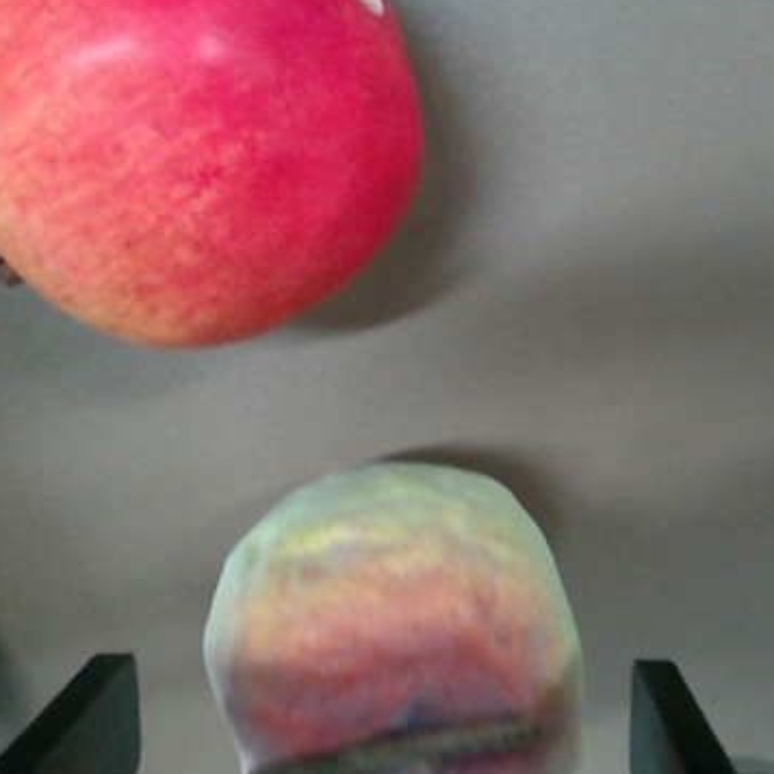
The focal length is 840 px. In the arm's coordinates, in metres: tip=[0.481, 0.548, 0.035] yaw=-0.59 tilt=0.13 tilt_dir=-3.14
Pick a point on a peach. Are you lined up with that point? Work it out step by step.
Peach: at (395, 686)
Where the gripper would land: (392, 679)
Error right in the picture ≈ 0.006 m
Error up in the picture ≈ 0.013 m
Picture right, in the arm's axes = (cos(yaw), sin(yaw)) = (cos(-0.59), sin(-0.59)) = (0.831, -0.556)
Picture up, in the arm's axes = (-sin(yaw), cos(yaw)) = (0.556, 0.831)
Move = error right × picture right + error up × picture up = 0.006 × (0.831, -0.556) + 0.013 × (0.556, 0.831) = (0.012, 0.007) m
Target = tip + move = (0.481, 0.548) + (0.012, 0.007) = (0.493, 0.555) m
Length of the move = √(0.012² + 0.007²) = 0.014 m
Lined up (within 0.02 m)? 0.014 < 0.02, so yes
